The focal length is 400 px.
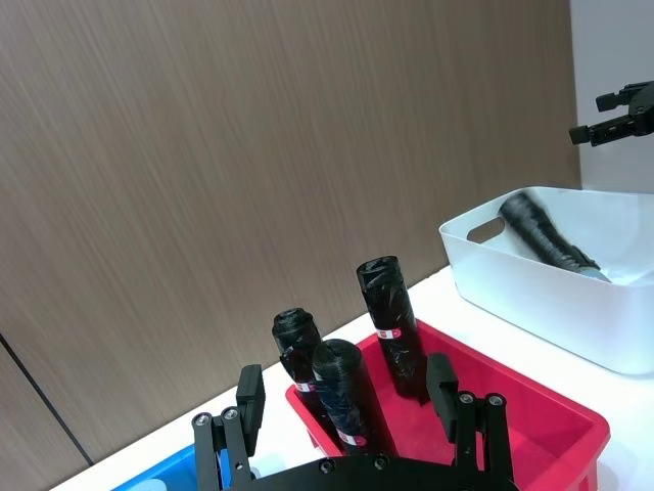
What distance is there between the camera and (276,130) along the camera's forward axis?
547mm

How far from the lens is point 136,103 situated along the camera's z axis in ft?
1.536

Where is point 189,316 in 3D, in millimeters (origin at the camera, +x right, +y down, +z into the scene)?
(-187, 103, 541)

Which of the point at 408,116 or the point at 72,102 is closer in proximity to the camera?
the point at 72,102

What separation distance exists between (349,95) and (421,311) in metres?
0.343

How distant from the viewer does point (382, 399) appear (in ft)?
1.545

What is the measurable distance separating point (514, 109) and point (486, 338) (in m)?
0.443

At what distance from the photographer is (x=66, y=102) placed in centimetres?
43.8

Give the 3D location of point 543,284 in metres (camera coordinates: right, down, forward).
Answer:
(0.233, 0.049, 0.435)

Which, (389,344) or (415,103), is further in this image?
(415,103)

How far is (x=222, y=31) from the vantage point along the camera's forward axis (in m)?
0.494

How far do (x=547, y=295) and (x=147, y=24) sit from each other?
1.784 feet

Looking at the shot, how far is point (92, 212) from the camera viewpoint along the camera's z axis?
46.8 cm

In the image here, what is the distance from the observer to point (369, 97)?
0.599 metres

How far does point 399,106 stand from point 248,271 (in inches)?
13.36

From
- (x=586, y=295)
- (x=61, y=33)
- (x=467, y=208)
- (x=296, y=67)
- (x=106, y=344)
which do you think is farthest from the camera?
(x=467, y=208)

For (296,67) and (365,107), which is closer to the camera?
(296,67)

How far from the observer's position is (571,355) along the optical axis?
0.448 meters

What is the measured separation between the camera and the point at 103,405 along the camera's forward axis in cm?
51.1

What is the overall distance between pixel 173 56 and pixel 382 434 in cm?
46.5

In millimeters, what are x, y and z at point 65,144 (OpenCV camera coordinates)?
(-293, -106, 445)

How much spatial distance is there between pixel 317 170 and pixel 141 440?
0.441m

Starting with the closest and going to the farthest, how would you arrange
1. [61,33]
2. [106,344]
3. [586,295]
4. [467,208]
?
[586,295] → [61,33] → [106,344] → [467,208]
